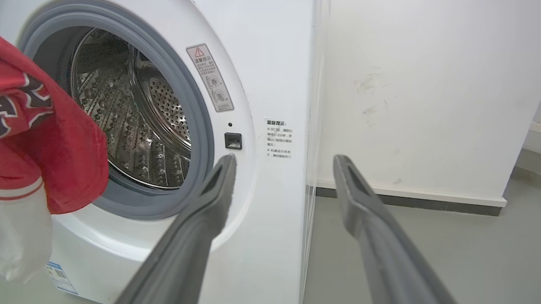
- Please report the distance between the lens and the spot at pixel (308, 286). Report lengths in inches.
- Estimated at 26.2 inches.
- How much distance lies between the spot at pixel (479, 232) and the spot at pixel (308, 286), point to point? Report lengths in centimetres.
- Roughly 65.0 centimetres.
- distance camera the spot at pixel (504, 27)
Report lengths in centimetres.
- Somewhere near 64.6 centimetres.
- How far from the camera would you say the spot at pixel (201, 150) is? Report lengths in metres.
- It's 0.351 metres away.
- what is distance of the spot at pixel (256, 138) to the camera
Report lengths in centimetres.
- Looks like 30.1 centimetres.
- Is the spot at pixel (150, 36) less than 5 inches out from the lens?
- No.
